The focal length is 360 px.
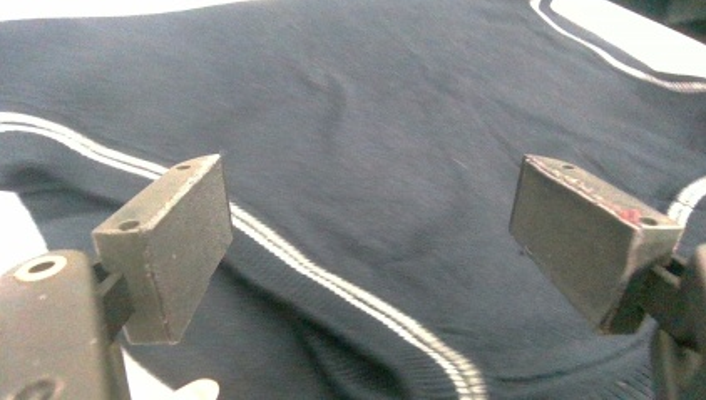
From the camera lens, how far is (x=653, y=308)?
66mm

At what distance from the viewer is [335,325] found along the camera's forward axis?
127mm

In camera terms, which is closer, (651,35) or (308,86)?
(308,86)

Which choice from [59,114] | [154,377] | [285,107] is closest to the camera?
[154,377]

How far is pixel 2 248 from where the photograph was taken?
13.3cm

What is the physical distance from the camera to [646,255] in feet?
0.221

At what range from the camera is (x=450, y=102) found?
243 mm

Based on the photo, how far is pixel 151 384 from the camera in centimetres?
11.8

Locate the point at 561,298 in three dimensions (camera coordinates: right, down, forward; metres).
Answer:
(0.092, 0.044, 0.160)

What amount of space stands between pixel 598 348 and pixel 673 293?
105mm

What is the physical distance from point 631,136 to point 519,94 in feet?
0.270

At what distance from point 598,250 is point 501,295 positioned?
3.44 inches

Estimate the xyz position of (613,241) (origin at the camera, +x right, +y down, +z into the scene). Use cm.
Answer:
(5.1, 0.8, 7.1)

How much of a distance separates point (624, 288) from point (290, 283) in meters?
0.102

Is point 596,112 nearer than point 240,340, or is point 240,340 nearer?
point 240,340

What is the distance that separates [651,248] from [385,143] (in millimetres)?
149

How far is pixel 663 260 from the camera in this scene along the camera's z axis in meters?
0.068

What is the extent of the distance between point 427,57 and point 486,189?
0.434 feet

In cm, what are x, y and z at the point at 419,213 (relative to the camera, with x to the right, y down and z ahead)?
(3.2, 0.7, 17.7)

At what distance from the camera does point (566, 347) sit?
14.4 centimetres

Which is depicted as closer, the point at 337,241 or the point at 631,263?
the point at 631,263

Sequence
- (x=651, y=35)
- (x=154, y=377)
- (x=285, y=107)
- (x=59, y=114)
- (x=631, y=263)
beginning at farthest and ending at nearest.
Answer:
(x=651, y=35) > (x=285, y=107) > (x=59, y=114) > (x=154, y=377) > (x=631, y=263)

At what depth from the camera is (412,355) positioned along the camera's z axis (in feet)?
0.416
